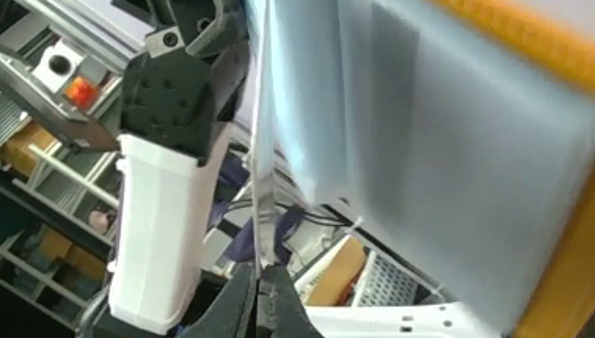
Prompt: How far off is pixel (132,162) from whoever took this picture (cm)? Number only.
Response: 41.3

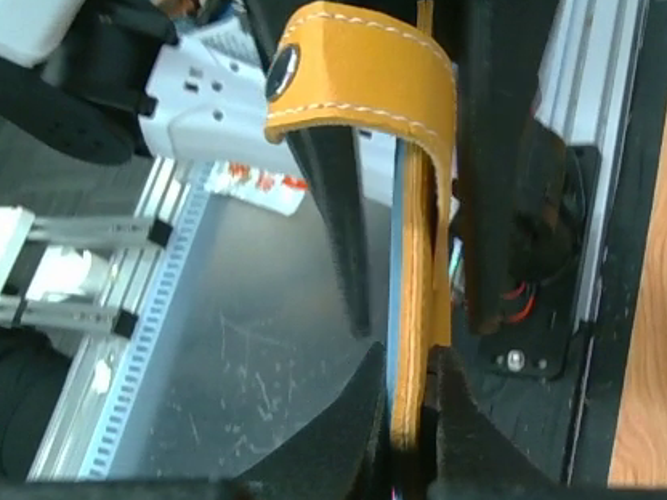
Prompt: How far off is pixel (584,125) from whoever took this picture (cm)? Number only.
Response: 56.4

